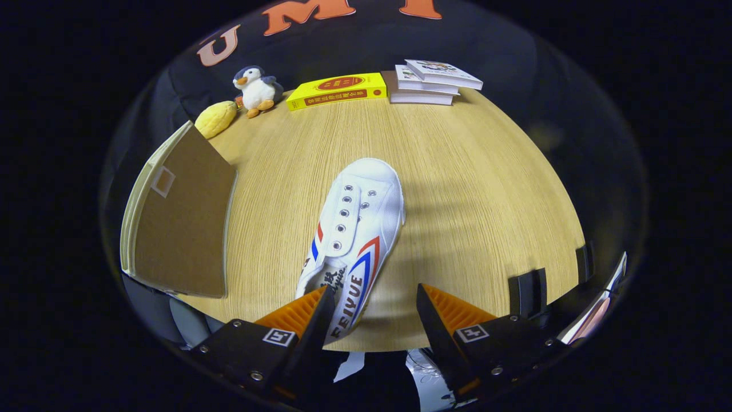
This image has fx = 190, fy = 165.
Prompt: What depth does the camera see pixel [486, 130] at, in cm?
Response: approximately 29.9cm

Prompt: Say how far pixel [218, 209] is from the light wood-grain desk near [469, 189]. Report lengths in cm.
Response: approximately 36.9cm

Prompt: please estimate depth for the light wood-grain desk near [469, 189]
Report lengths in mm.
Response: approximately 231mm

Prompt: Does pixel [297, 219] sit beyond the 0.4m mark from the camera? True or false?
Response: false

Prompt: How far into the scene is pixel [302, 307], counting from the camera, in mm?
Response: approximately 105mm

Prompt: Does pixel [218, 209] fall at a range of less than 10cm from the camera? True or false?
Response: false

